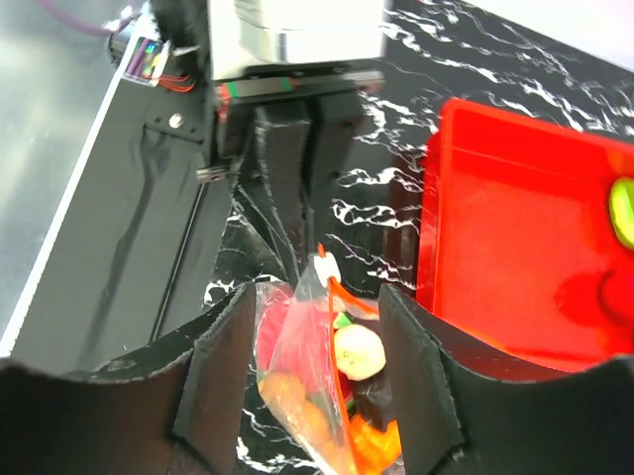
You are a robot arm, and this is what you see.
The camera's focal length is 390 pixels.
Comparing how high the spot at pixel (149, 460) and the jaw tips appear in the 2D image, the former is lower.
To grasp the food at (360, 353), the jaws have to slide right.
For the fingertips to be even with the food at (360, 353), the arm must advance 5.3 cm.
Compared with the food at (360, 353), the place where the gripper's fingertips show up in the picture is higher.
